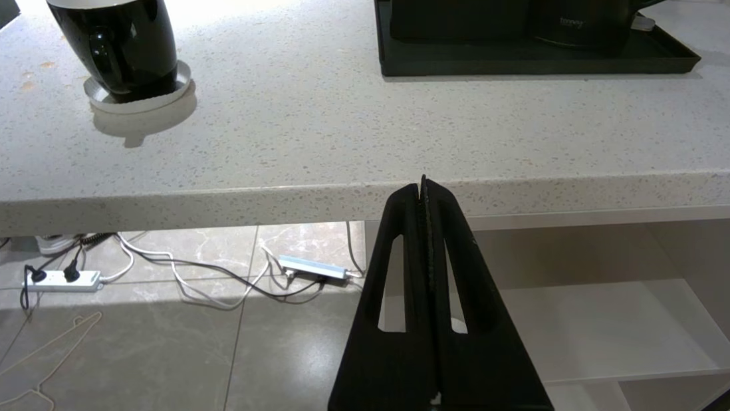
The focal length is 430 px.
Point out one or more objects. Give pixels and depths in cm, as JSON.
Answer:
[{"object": "floor", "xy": [123, 358], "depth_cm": 112.0}]

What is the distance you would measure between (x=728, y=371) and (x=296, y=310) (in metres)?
0.95

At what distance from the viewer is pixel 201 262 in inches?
51.97

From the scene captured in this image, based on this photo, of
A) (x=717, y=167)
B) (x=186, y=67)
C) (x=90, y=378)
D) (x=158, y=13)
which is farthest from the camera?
(x=90, y=378)

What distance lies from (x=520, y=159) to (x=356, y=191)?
13.7 cm

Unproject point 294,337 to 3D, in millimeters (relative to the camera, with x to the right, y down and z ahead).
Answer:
(-188, 354, 1137)

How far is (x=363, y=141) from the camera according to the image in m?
0.37

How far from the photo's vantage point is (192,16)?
0.61m

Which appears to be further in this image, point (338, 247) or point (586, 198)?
point (338, 247)

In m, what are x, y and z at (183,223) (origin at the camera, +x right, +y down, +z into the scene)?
(-0.139, 0.014, 0.330)

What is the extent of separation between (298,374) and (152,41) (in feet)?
2.92

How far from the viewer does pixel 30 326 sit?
1194 mm

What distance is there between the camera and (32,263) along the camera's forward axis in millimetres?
1343

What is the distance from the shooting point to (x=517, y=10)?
0.48 metres

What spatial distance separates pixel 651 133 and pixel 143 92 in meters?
0.46

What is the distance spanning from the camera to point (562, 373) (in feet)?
1.85

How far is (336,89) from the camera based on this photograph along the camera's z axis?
0.44m

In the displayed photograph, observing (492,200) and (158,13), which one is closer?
(492,200)
